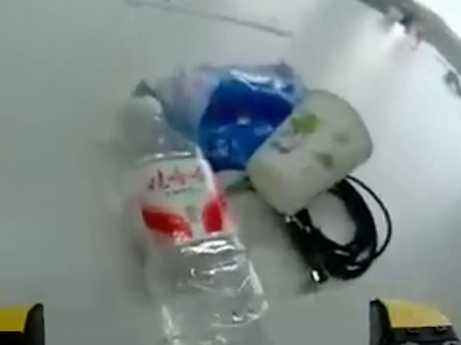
A grasp on the red-and-white label located at (182, 205) requires a jaw opening of about 4.1cm.
